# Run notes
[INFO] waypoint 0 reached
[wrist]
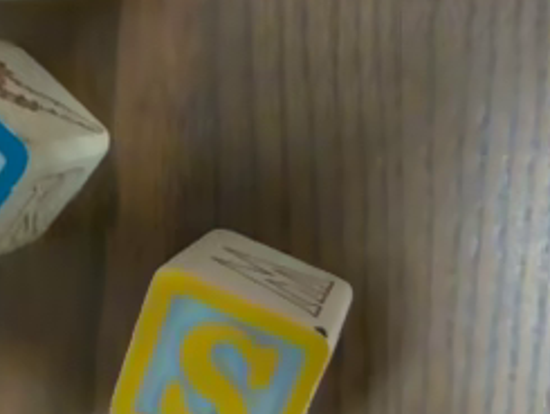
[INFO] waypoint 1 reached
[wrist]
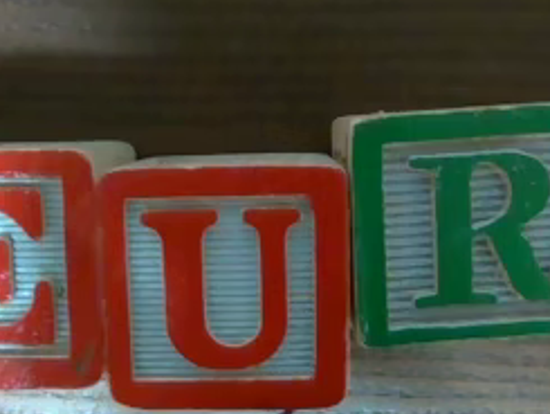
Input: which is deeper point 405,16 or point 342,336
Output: point 405,16
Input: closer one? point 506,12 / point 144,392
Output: point 144,392
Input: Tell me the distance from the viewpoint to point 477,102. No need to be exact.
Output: 12 cm
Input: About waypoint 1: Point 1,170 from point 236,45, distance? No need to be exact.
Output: 4 cm
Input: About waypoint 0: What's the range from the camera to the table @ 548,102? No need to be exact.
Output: 13 cm
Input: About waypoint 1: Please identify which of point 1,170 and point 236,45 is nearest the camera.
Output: point 1,170
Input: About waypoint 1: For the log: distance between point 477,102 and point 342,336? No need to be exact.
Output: 5 cm
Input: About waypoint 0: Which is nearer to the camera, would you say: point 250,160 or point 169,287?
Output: point 169,287
